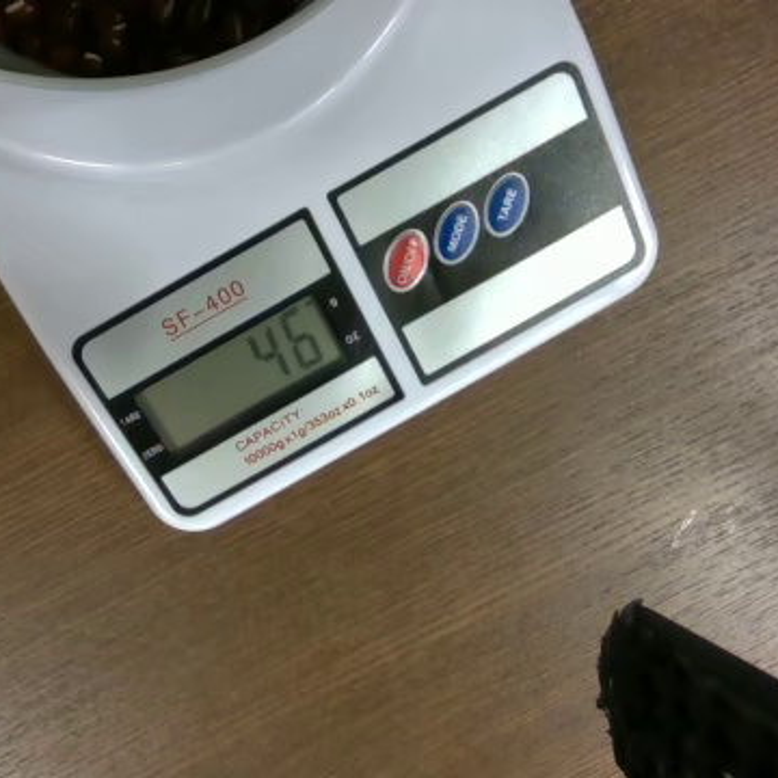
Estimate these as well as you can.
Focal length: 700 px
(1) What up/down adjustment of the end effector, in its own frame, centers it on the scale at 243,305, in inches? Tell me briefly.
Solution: 0.5 inches up.
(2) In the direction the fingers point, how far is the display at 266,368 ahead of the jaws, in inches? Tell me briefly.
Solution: The display at 266,368: 3.7 inches.
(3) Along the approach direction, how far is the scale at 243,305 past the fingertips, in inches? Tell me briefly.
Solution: 3.8 inches.
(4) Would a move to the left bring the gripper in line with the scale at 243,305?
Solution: yep
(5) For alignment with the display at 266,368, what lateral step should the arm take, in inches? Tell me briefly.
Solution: About 0.2 inches left.
